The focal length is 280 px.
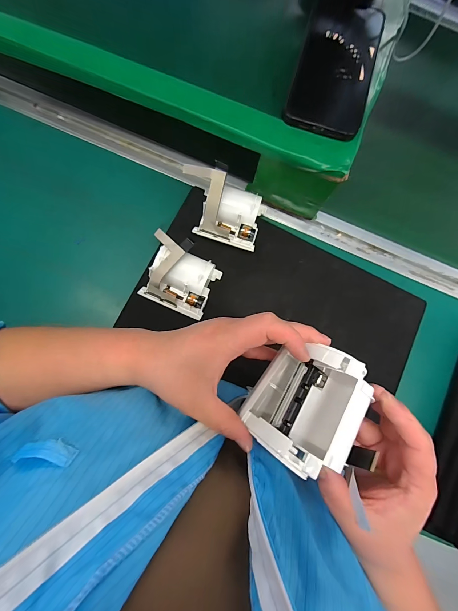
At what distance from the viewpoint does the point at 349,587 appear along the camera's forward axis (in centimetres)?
17.9

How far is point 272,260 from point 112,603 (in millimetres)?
320

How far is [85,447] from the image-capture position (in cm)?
17.4

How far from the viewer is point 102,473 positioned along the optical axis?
16.7 centimetres

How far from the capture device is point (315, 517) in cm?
21.1

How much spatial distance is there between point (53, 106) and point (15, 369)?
384 millimetres

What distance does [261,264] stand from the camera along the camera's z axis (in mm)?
356

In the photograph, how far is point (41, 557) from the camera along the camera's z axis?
0.422 ft

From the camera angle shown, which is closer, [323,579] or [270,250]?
[323,579]

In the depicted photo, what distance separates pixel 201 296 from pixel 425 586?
335 mm

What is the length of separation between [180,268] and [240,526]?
0.766 ft

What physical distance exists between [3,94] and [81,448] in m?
0.491

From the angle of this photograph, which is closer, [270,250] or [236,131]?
[236,131]

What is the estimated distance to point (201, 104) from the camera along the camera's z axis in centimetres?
28.5

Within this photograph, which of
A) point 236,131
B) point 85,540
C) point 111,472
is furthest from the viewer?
point 236,131

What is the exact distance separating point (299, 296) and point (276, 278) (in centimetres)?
3.9

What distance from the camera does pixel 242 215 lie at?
33.0 cm

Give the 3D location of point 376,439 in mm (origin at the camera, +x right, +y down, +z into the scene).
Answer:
(123, 111, 231)

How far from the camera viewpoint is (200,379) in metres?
0.208

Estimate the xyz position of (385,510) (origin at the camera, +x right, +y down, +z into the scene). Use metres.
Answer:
(0.112, 0.146, 0.199)

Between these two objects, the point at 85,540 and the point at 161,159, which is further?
the point at 161,159

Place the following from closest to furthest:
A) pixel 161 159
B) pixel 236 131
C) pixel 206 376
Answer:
pixel 206 376
pixel 236 131
pixel 161 159

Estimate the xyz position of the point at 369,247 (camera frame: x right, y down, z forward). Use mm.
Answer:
(198, -81, 393)
